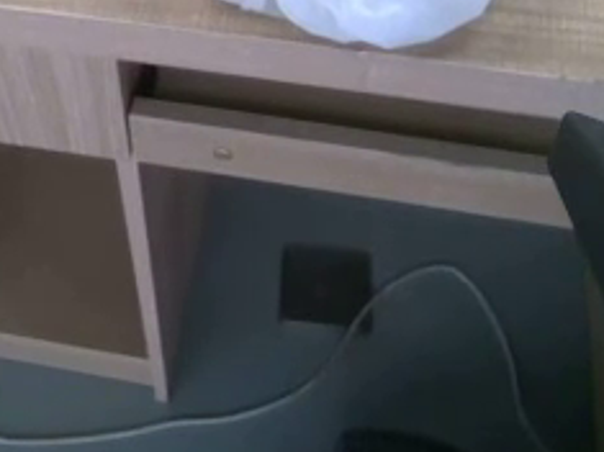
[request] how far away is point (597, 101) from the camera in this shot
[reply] 405 mm
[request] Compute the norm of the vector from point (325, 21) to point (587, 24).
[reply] 125 mm
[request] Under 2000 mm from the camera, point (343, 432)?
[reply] yes
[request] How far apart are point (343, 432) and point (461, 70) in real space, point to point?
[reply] 693 mm
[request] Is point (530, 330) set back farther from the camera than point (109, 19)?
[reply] yes
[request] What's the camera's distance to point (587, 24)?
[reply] 410 mm
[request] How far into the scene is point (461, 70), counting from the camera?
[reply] 391 mm
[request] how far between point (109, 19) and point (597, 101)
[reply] 220 mm
